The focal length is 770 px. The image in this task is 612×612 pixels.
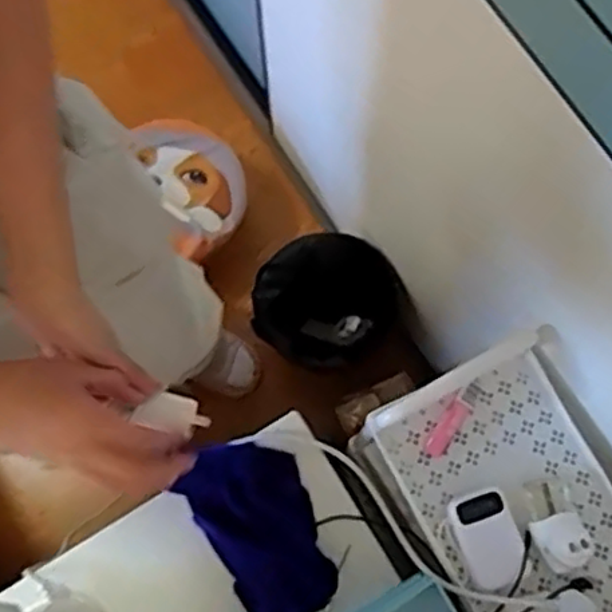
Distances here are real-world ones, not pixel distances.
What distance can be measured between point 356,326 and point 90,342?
857 mm

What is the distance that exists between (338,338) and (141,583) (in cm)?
55.4

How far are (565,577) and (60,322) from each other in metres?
0.595

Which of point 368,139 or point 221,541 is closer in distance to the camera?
point 221,541

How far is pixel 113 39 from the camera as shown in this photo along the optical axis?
1544 millimetres

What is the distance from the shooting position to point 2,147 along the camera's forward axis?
0.485 metres

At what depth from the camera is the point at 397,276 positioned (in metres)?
1.228

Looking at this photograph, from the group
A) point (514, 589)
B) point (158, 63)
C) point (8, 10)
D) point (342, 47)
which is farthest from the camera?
point (158, 63)

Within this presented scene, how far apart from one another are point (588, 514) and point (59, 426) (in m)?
0.596

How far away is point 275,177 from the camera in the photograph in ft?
4.887

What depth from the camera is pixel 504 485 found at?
0.840m

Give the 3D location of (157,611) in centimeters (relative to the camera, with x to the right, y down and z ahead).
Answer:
(-17.5, 36.1, 92.0)

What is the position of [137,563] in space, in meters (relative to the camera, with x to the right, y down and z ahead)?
(-0.207, 0.315, 0.954)

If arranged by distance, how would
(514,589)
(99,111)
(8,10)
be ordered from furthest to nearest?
(514,589)
(99,111)
(8,10)

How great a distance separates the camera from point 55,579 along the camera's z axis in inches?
34.29

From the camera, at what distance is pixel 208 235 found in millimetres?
1294

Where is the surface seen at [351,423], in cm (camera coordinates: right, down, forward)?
(7.5, 19.2, 125.9)

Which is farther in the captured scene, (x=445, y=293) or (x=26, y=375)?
(x=445, y=293)

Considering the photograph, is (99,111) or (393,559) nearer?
(99,111)

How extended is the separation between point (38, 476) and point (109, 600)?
57.9 cm

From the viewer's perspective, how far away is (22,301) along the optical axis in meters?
0.528

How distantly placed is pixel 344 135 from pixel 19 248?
0.714 metres

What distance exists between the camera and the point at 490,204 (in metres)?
0.932
